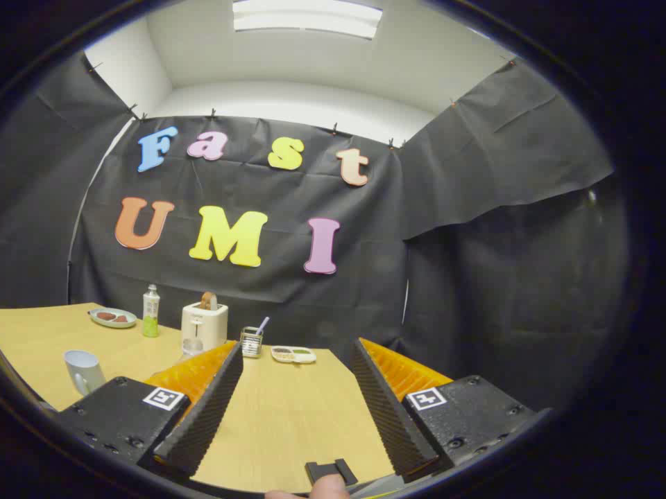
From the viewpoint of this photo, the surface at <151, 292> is 23 in away.
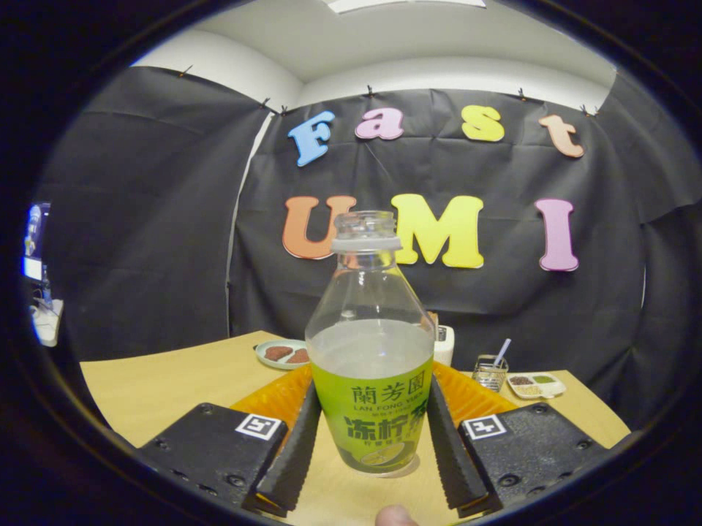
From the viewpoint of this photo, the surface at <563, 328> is 21 in away.
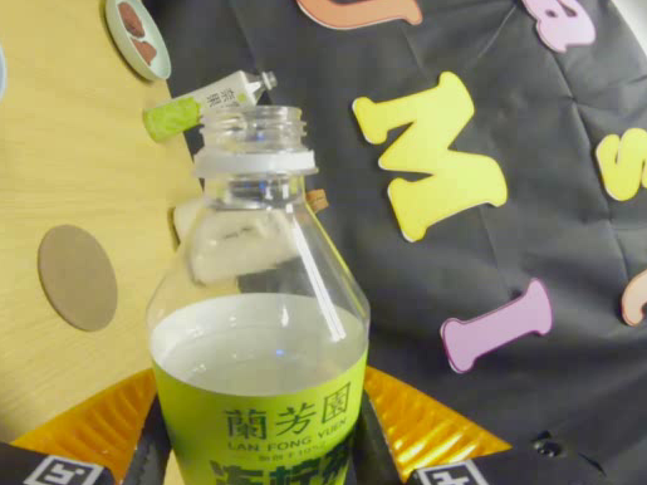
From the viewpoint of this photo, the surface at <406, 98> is 33 in away.
